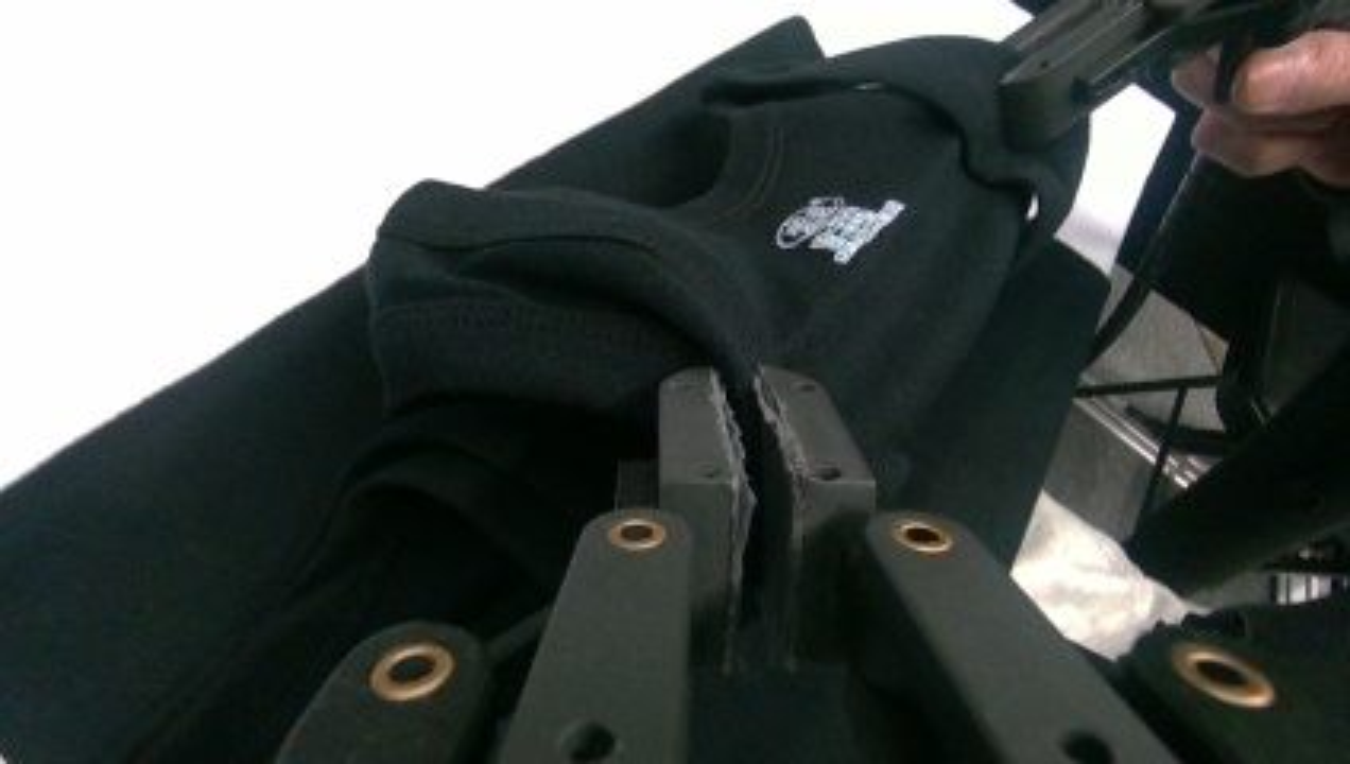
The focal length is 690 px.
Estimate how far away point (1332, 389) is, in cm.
38.2
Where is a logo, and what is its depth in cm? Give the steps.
Pixel: (835, 224)
Edges: (778, 230), (883, 230)
Span in the image = 883 − 778 = 105 px
True span ≈ 2.7 cm
Distance = focal length × true span ÷ span in the image = 690 × 2.7 ÷ 105 = 17.7 cm
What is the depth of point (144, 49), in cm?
21.9
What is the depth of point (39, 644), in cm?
13.3
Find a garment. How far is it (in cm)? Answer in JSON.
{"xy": [609, 268], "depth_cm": 11.7}
